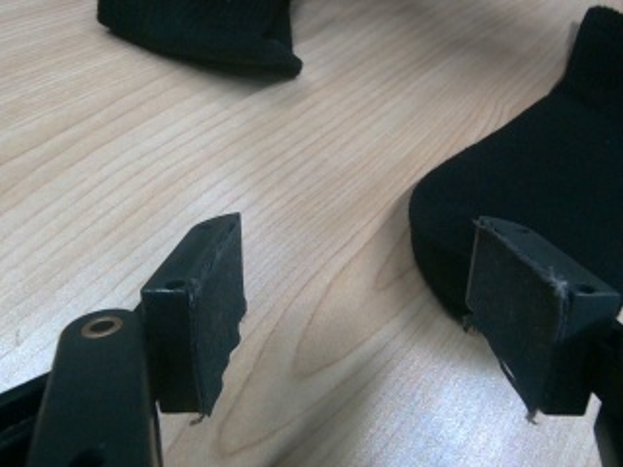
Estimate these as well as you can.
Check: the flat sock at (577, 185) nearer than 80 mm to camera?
No.
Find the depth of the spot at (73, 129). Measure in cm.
That's 15.8 cm.
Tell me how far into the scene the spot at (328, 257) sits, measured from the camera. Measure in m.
The spot at (328, 257) sits about 0.145 m away.
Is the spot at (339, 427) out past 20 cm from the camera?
No.
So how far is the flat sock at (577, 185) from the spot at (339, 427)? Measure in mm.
147 mm or so.
